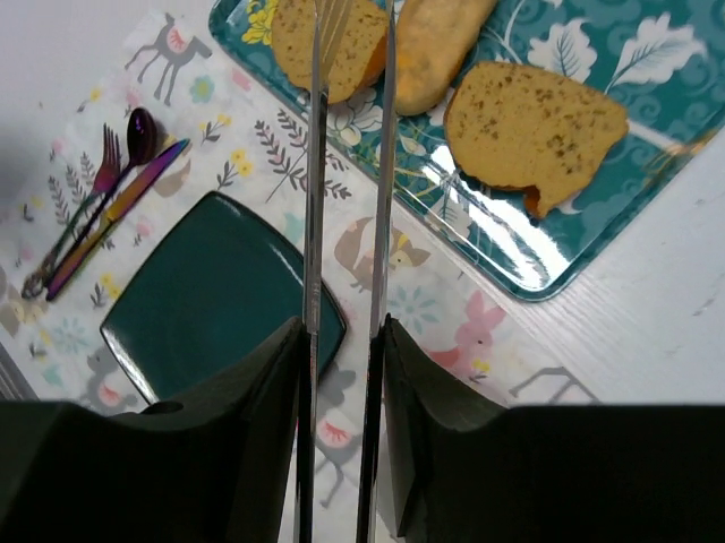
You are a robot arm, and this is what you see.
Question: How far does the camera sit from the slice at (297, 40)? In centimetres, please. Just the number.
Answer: 34.6

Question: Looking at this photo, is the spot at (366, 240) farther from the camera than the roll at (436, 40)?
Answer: yes

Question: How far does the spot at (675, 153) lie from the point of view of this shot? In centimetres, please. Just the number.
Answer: 29.3

